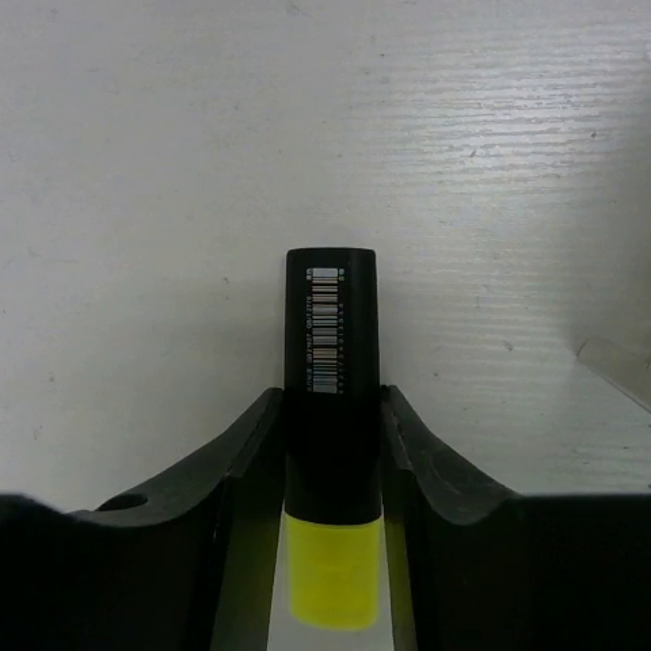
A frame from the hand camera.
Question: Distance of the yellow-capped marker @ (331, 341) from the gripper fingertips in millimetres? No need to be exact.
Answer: 22 mm, roughly.

